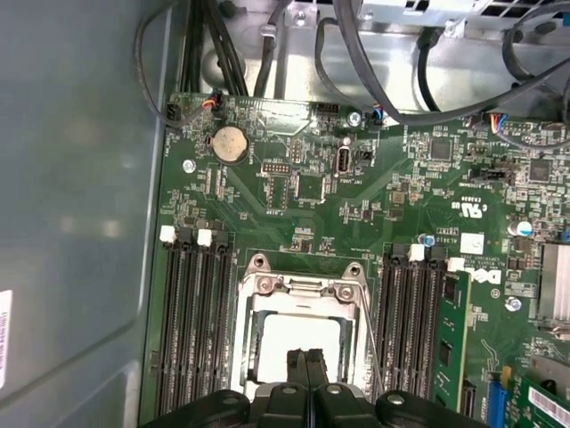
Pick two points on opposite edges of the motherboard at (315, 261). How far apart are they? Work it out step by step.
True span: about 23.1 cm
Edges: (153, 259), (563, 265)
Apparent span = sqrt((563 - 153)^2 + (265 - 259)^2) = 410 px
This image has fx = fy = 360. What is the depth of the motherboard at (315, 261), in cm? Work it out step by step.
Depth = focal length * true span / apparent span = 360 * 23.1 / 410 = 20.3 cm
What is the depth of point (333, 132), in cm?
20.7
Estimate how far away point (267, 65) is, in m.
0.223
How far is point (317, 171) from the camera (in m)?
0.207
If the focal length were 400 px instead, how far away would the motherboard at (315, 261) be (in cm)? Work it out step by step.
Depth = focal length * true span / apparent span = 400 * 23.1 / 410 = 22.5 cm
